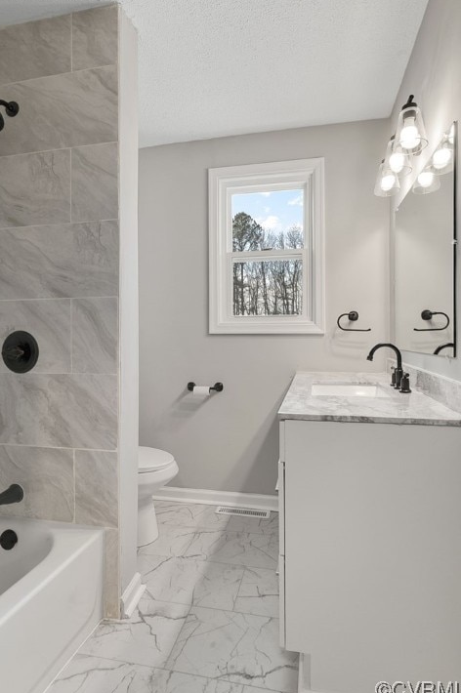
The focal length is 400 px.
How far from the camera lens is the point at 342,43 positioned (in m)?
1.79

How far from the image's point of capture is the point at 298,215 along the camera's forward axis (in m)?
2.63

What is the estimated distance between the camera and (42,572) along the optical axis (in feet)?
4.29

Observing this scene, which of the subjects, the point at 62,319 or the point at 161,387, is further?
the point at 161,387

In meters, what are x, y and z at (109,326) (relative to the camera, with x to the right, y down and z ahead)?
(-0.49, -0.08, 1.61)

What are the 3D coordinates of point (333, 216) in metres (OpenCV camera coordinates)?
(0.65, -0.83, 2.49)

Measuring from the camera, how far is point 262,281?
2.70 meters

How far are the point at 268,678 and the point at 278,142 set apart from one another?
8.96 feet

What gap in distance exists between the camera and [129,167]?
5.46 feet

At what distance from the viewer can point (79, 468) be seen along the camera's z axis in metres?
1.65

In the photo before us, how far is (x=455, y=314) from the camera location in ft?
4.37

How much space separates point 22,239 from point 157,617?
5.42 ft

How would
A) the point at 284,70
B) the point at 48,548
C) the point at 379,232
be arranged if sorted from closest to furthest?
1. the point at 48,548
2. the point at 284,70
3. the point at 379,232

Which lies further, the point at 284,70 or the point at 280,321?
the point at 280,321

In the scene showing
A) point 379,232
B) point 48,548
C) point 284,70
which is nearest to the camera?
point 48,548

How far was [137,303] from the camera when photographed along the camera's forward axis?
1.78 meters

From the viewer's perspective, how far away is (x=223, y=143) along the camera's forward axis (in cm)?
265

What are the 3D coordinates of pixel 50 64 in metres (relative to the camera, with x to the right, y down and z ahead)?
(-0.76, -1.18, 1.64)

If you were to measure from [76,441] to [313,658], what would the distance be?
1140mm

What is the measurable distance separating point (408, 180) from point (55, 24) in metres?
1.73

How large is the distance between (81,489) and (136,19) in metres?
2.01

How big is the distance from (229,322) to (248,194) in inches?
35.4
